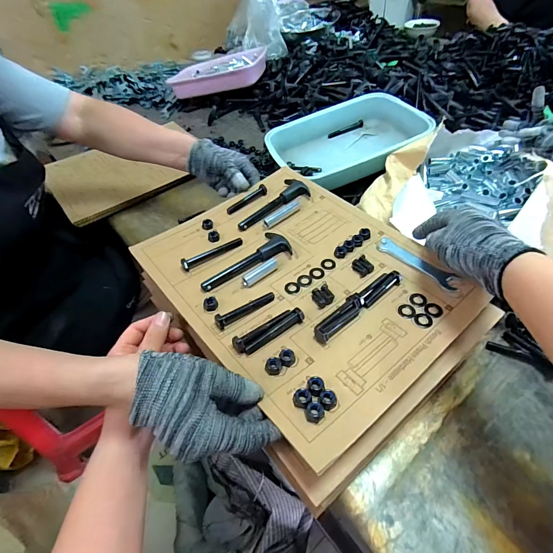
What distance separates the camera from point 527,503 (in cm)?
33.1

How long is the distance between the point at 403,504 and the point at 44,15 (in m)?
1.636

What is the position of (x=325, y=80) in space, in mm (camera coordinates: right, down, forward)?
(141, -562, 943)

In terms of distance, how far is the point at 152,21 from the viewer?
50.88 inches

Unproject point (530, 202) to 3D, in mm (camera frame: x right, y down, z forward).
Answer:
(311, -90, 401)

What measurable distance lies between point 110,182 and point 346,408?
74.7 centimetres

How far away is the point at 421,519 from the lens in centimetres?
32.5

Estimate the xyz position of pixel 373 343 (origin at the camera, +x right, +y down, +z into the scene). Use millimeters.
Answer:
(102, 71, 347)

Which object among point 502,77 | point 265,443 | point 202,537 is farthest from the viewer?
point 502,77

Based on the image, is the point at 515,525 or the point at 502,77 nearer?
the point at 515,525

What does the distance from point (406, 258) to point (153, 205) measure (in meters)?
0.562

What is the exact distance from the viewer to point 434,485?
0.342m

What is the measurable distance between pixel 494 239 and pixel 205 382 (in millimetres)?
283

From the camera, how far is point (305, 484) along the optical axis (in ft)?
0.931

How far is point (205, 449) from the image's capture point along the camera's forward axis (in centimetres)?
24.8

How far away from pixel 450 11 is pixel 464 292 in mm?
2500

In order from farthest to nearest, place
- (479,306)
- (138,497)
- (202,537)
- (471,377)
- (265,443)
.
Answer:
1. (202,537)
2. (471,377)
3. (479,306)
4. (138,497)
5. (265,443)

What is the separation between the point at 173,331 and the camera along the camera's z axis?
1.279 feet

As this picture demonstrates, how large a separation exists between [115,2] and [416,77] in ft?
3.754

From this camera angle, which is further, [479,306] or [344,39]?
[344,39]

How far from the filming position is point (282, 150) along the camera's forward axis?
2.519 ft

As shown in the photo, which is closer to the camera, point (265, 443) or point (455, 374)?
point (265, 443)

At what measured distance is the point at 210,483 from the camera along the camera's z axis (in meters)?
0.849
